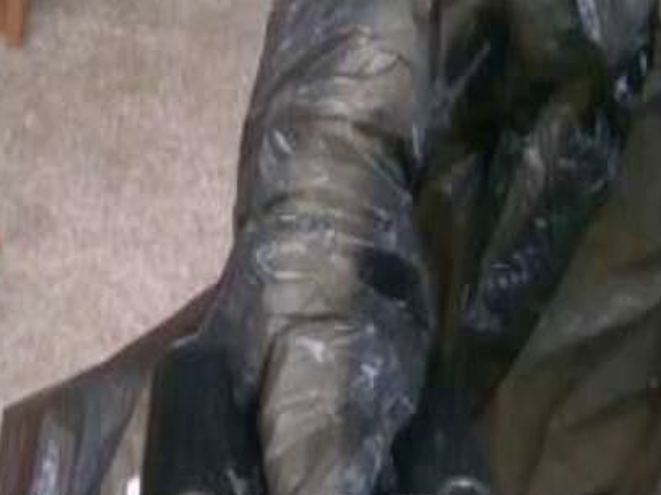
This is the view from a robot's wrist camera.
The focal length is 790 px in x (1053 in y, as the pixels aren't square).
(1) distance camera the bag liner at (479, 198)
Use a full sentence.
Solution: Looking through the camera, the bag liner at (479, 198) is about 18.0 cm away.
(2) Can you estimate how far point (390, 364) is from the bag liner at (479, 198)? Use a full sentence.
Solution: Going straight from the bag liner at (479, 198) to point (390, 364) covers 6.8 cm.
(3) Point (559, 237) further away than point (39, 73)?
Solution: No.
(4) does point (361, 114) exceed 20 cm in distance from the camera
Solution: No.
(5) How much distance lies between point (39, 73) and point (312, 129), point to point? Use a full sentence.
Solution: The direct distance between point (39, 73) and point (312, 129) works out to 78.7 cm.
(6) distance camera point (312, 129)
Use a full sentence.
Solution: From where the picture was taken, point (312, 129) is about 14.1 cm away.
